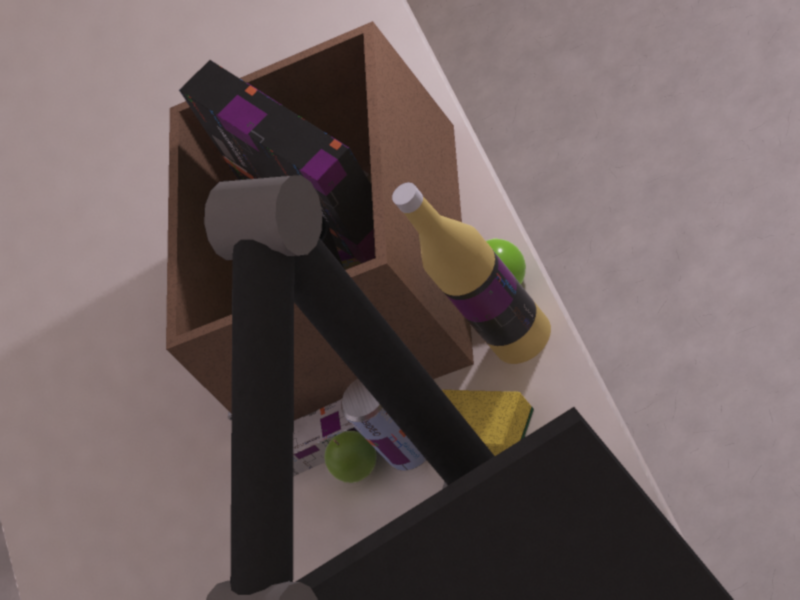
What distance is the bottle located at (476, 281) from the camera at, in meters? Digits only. 2.91
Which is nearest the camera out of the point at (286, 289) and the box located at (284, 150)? point at (286, 289)
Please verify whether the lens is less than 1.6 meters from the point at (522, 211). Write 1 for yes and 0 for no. 0
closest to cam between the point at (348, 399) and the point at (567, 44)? point at (348, 399)
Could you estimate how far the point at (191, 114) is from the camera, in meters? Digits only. 3.25
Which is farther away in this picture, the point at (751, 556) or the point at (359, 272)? point at (751, 556)
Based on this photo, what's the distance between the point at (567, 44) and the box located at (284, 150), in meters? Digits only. 1.30
